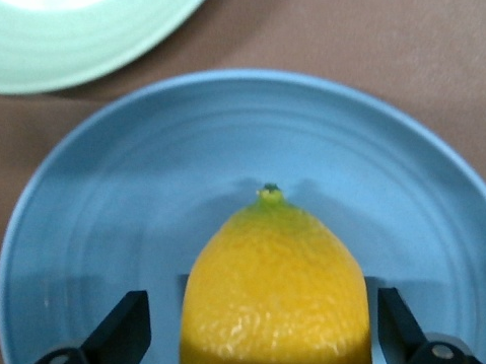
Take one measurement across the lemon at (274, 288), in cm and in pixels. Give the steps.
True size: about 5.4 cm
Edge pixels: (186, 288), (365, 288)
Size in pixels = 365 - 186 = 179 px
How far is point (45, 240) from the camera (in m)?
0.14
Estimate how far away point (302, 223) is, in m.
0.12
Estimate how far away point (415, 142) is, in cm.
13.1
